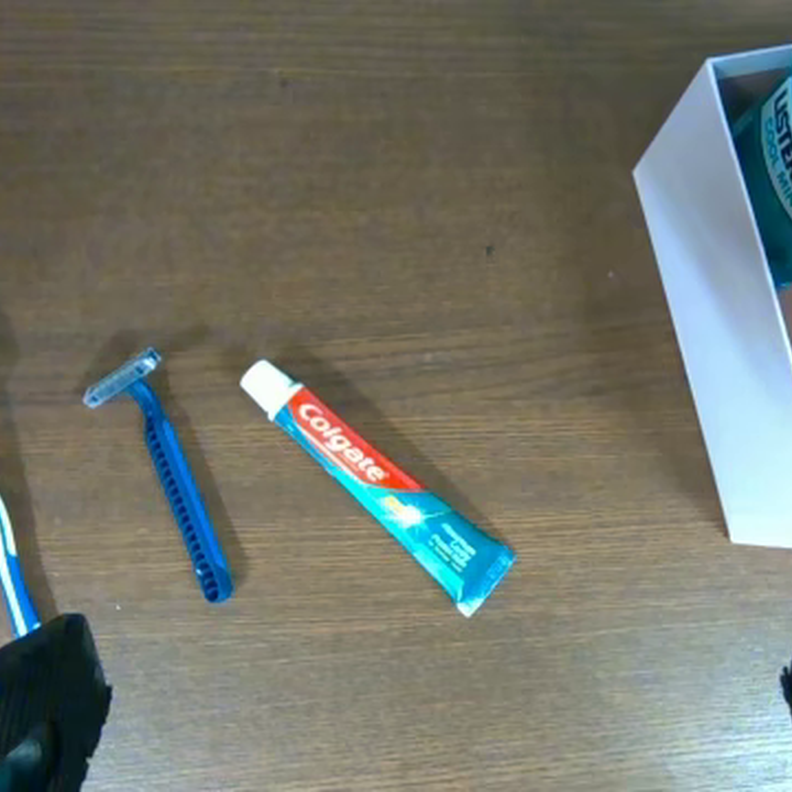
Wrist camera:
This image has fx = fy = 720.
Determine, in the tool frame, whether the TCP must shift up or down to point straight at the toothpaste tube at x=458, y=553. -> Down
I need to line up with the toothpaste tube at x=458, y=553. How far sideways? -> Right by 3 mm
